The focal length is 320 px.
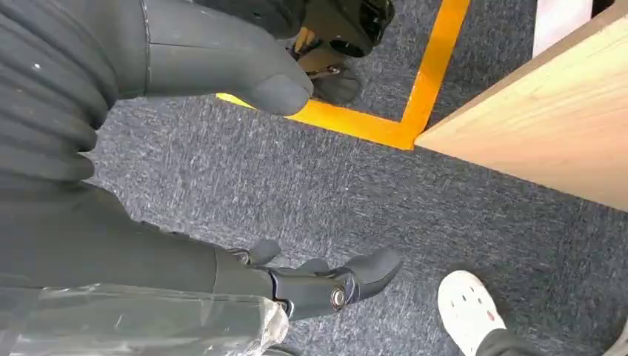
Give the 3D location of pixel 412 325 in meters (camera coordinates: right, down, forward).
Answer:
(0.243, 0.362, 0.792)

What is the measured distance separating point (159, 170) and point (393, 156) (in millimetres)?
604

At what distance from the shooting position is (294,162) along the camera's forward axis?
0.809 meters

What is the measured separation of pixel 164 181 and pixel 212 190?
13.2cm

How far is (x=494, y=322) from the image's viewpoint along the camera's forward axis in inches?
27.35

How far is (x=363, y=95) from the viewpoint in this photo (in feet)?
2.573

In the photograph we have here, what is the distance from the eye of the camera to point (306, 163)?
806mm

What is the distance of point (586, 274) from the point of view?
74.6 cm

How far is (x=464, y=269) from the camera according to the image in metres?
0.773

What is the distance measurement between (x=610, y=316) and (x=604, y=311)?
0.055ft

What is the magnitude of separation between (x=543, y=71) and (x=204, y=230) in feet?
2.554

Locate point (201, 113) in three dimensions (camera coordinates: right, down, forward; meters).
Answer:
(-0.293, -0.172, 0.826)

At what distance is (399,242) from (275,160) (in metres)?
0.368

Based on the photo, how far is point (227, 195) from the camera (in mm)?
827

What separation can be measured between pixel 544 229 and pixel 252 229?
27.84 inches

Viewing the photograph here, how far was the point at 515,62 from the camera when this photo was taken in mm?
748

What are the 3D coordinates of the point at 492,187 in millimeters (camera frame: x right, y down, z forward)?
(425, 17, 762)

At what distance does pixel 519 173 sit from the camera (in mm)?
696
